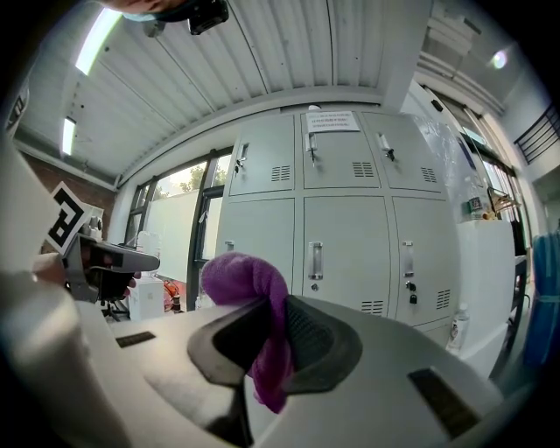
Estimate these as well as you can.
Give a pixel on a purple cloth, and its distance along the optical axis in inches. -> x=254, y=293, 4.1 inches
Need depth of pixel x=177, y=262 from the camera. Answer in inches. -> 57.5 inches
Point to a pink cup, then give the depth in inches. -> Not in view
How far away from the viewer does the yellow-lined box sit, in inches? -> Yellow-lined box not visible
